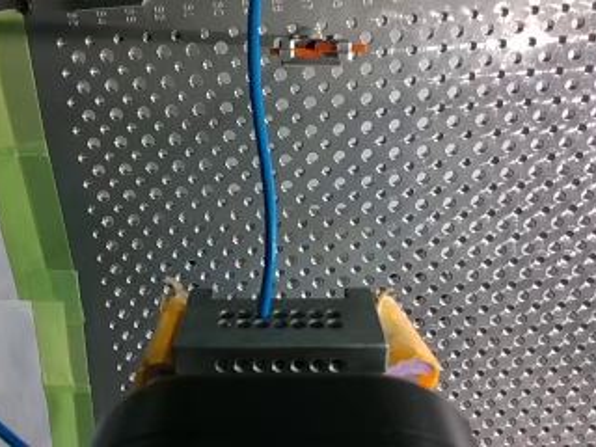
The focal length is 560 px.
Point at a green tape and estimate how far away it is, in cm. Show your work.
Location: (23, 187)
Endpoints: (3, 234), (63, 220)
Size in the image = √((63 − 3)² + (234 − 220)²) = 62 px
Real size ≈ 5.0 cm
Distance from the camera = focal length × real size ÷ size in the image = 560 × 5.0 ÷ 62 = 45.2 cm
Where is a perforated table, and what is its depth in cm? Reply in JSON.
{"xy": [477, 187], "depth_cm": 41.6}
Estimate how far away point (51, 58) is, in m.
0.393
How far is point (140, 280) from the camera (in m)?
0.450
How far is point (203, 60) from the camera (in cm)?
39.0
